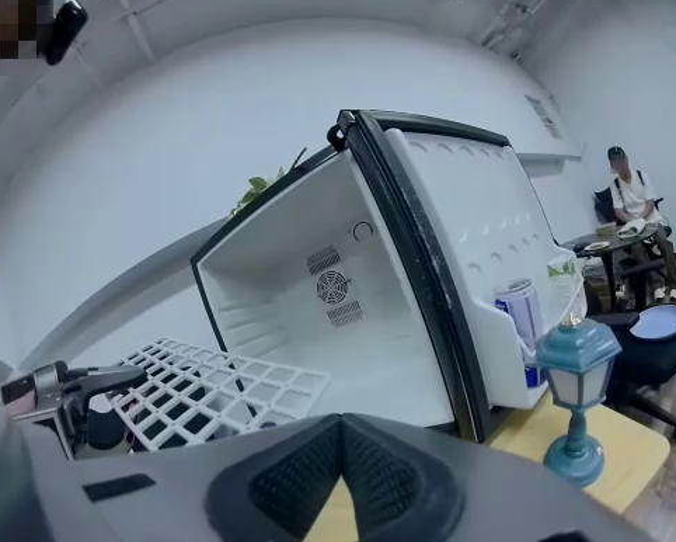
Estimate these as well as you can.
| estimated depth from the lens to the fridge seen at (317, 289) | 523 mm. |
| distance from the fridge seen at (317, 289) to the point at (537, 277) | 465 mm. |
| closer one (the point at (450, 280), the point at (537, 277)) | The point at (450, 280). |
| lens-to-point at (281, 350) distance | 500 mm. |
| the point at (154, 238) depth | 720 mm. |
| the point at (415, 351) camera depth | 426 mm. |
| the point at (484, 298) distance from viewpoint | 226 mm. |
